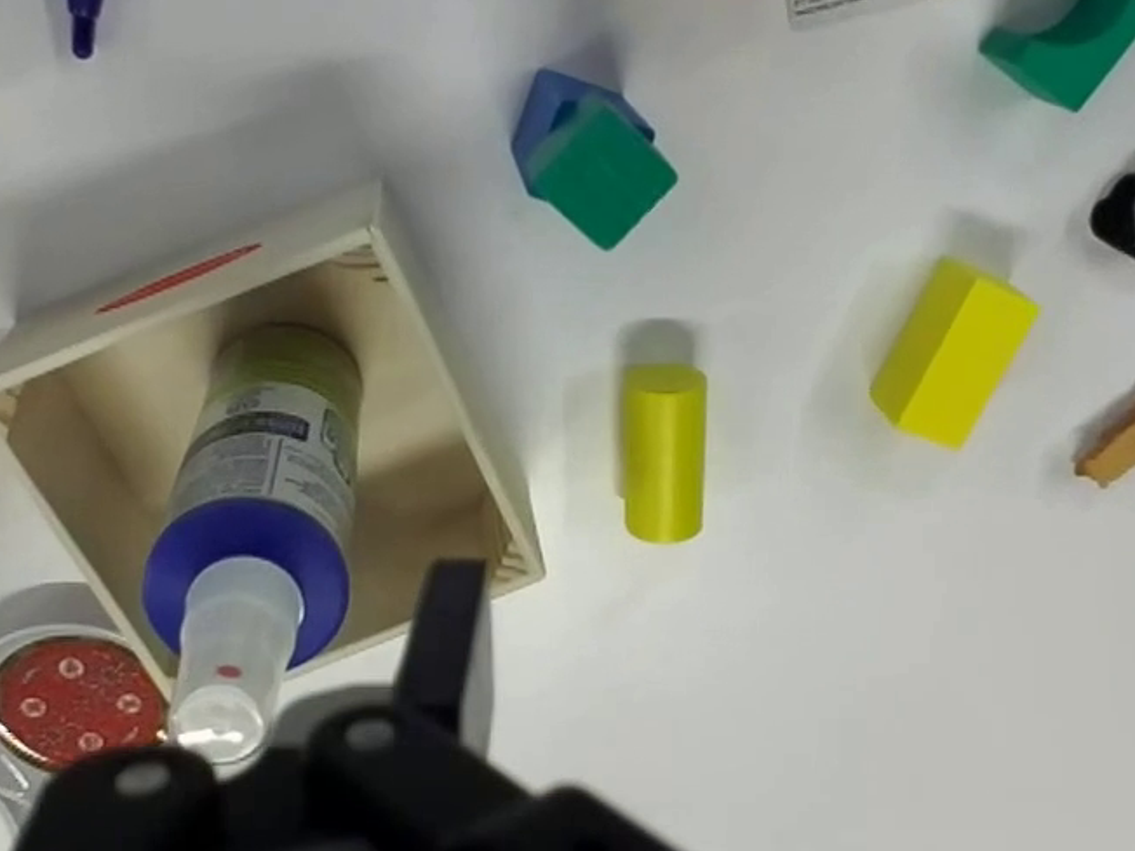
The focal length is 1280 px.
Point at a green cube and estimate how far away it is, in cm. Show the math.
Location: (599, 171)
Edge pixels: (554, 131), (643, 216)
Apparent size = √((643 − 554)² + (216 − 131)²) = 123 px
Actual size ≈ 3.3 cm
Depth = focal length × actual size ÷ apparent size = 1280 × 3.3 ÷ 123 = 34.3 cm
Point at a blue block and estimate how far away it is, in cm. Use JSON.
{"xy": [554, 98], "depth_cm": 37.3}
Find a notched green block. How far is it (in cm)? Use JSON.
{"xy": [1055, 58], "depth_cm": 40.8}
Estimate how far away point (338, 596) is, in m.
0.32
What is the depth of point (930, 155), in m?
0.45
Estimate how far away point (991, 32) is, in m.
0.43
